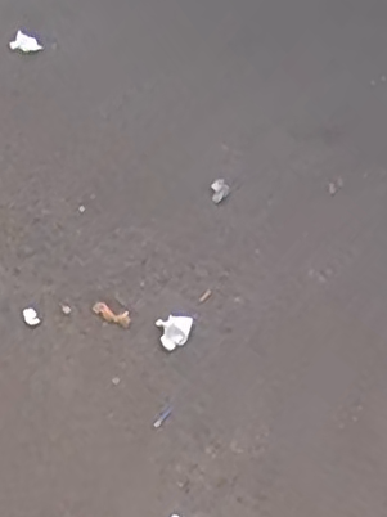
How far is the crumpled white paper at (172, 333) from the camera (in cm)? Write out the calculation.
Edge pixels: (154, 324), (193, 324)
Physical size ≈ 7.7 cm
Apparent size = 193 - 154 = 39 px
Focal length ≈ 750 px
Distance = focal length · physical size / apparent size = 750 · 7.7 / 39 = 148.1 cm
